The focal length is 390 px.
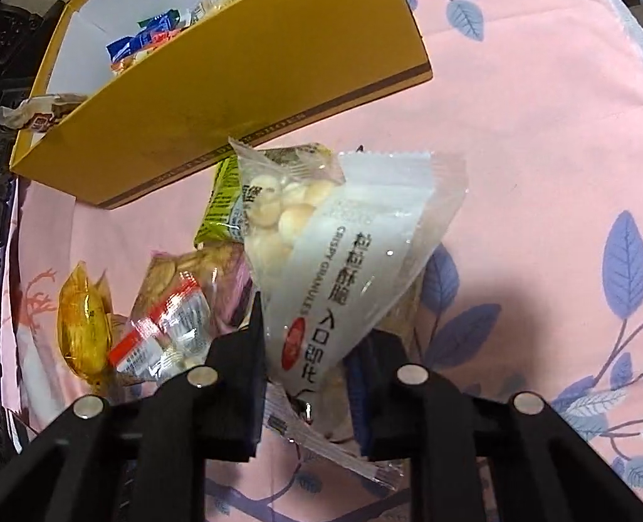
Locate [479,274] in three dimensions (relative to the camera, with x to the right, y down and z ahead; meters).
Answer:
(0.088, 0.010, 0.202)

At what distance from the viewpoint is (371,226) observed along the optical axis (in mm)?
96

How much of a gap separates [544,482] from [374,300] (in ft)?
0.192

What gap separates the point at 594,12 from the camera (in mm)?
177

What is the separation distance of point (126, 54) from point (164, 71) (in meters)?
0.212

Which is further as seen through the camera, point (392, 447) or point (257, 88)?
point (257, 88)

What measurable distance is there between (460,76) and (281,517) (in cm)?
32.1

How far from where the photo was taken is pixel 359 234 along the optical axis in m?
0.097

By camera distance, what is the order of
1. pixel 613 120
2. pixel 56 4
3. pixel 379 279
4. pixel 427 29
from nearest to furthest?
pixel 379 279
pixel 613 120
pixel 427 29
pixel 56 4

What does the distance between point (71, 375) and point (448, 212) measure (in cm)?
39.8

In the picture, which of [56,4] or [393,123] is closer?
[393,123]

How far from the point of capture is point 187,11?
0.354 metres

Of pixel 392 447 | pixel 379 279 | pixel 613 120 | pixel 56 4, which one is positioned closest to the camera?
pixel 392 447

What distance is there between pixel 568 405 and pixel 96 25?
562mm

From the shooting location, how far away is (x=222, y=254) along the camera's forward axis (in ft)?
0.798

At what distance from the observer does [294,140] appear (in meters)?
0.267

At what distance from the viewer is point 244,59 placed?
187 mm

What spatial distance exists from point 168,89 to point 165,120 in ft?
0.107

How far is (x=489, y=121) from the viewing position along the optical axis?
0.688 feet

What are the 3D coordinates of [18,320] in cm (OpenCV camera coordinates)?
(-41.0, 9.9, 40.4)

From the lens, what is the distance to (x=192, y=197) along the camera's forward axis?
302 mm

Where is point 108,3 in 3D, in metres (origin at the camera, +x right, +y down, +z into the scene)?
(-0.243, -0.282, 0.313)

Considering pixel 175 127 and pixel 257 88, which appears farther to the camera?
pixel 175 127
